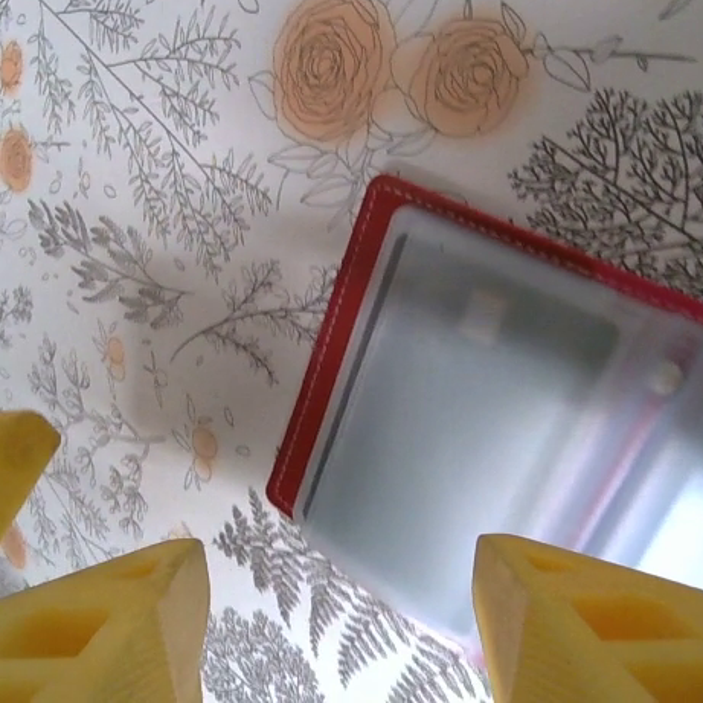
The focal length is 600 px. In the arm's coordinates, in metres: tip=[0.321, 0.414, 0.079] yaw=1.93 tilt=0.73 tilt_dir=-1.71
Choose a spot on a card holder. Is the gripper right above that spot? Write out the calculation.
Card holder: at (503, 383)
Where the gripper would land: (490, 465)
Error right in the image ~ 0.003 m
Error up in the image ~ 0.020 m
Image right, in the arm's axes = (cos(yaw), sin(yaw)) = (cos(1.93), sin(1.93)) = (-0.352, 0.936)
Image up, in the arm's axes = (-sin(yaw), cos(yaw)) = (-0.936, -0.352)
Move = error right * image right + error up * image up = 0.003 * (-0.352, 0.936) + 0.020 * (-0.936, -0.352) = (-0.020, -0.004) m
Target = tip + move = (0.321, 0.414) + (-0.020, -0.004) = (0.301, 0.410) m
Length of the move = sqrt((-0.020)**2 + (-0.004)**2) = 0.02040 m
Lined up (within 0.02 m)? 0.02040 >= 0.02, so no
